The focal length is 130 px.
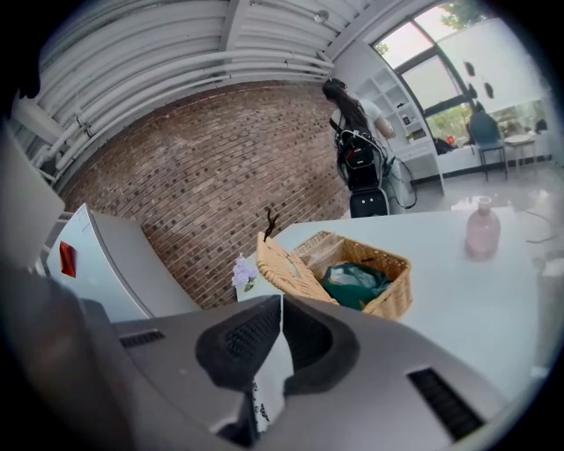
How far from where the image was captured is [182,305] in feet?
2.321

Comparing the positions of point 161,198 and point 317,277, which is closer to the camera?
point 317,277

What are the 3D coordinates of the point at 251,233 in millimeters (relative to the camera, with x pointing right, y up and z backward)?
(-292, -67, -1204)

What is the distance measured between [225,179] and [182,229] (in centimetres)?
57.1

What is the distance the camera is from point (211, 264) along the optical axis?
104.7cm

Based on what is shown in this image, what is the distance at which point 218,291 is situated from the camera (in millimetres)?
1056

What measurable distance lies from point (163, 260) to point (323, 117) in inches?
105.61

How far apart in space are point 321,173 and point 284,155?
1.710ft

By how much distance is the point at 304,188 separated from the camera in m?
1.458

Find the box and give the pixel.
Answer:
[370,286]

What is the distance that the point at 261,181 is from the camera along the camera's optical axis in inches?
49.44

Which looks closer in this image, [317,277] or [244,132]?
[317,277]

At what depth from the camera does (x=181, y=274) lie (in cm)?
92.9

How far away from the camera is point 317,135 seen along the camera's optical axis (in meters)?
1.594

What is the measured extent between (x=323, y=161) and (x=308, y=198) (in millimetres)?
598

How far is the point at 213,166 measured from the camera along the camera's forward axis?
1073 millimetres

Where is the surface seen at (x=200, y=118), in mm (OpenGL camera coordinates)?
(-841, 1099, -1000)

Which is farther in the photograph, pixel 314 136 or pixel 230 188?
pixel 314 136
